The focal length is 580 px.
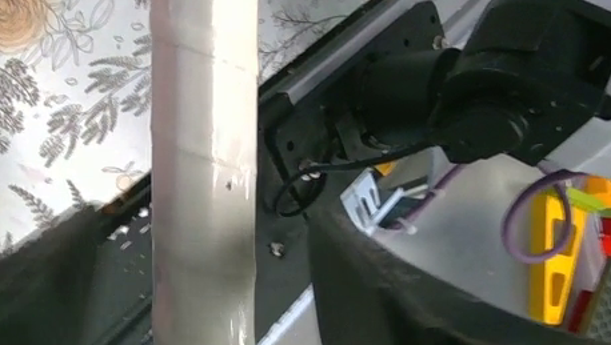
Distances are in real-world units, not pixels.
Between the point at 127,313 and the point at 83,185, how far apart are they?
0.237 feet

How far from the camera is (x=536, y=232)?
24.21 inches

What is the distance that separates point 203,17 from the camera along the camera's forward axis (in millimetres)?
117

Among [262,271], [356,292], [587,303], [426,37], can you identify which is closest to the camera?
[356,292]

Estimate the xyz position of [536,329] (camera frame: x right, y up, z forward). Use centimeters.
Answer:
(3.0, -2.1, 8.3)

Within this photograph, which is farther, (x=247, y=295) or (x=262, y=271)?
(x=262, y=271)

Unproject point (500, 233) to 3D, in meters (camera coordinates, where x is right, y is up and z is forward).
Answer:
(0.178, -0.056, 0.571)

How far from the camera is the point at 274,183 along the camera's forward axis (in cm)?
35.9

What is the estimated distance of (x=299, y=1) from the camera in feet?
1.216

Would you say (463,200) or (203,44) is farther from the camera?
(463,200)

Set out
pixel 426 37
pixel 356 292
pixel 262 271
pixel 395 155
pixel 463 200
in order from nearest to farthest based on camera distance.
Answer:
1. pixel 356 292
2. pixel 262 271
3. pixel 395 155
4. pixel 426 37
5. pixel 463 200

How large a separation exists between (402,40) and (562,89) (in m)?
0.161

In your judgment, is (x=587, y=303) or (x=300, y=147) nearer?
(x=300, y=147)

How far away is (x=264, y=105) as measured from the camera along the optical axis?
35.3 cm

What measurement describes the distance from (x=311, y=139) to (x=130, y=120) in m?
0.128

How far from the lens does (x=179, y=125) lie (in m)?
0.120

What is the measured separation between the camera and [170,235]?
12.3cm

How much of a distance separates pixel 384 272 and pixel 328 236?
32 mm

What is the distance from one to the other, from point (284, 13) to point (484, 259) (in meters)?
0.314

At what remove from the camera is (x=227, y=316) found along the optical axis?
0.414 feet

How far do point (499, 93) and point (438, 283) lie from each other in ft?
0.748

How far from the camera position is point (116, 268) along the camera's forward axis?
11.26 inches

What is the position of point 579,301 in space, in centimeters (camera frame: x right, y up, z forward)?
(29.3, -14.0, 68.0)
